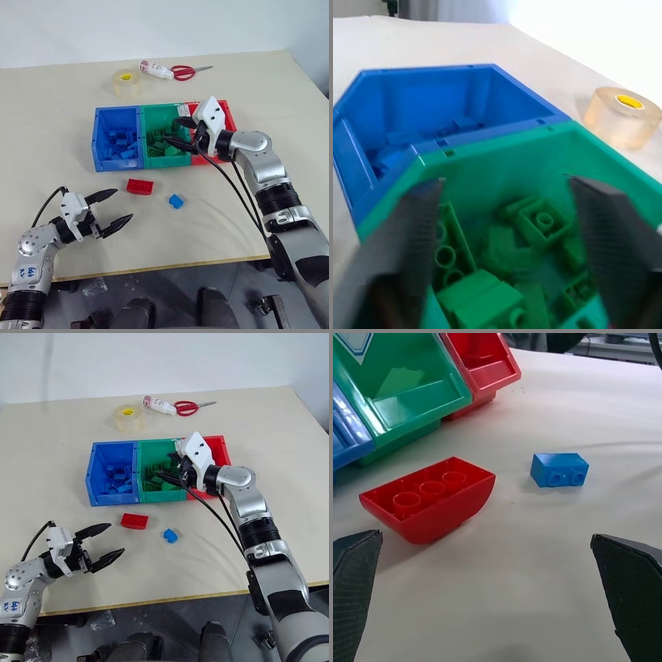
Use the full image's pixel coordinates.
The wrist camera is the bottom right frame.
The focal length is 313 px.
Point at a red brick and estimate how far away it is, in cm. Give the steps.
Pixel: (429, 498)
Edge pixels: (420, 469), (446, 534)
Apparent size = √((446 - 420)² + (534 - 469)²) = 70 px
True size ≈ 3.7 cm
Distance = focal length · true size / apparent size = 313 · 3.7 / 70 = 16.5 cm
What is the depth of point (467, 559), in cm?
15.2
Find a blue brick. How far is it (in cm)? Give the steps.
Pixel: (560, 470)
Edge pixels: (530, 470), (588, 470)
Apparent size = 588 - 530 = 58 px
True size ≈ 3.8 cm
Distance = focal length · true size / apparent size = 313 · 3.8 / 58 = 20.5 cm
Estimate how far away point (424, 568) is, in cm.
14.5
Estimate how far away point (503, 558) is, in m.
0.153
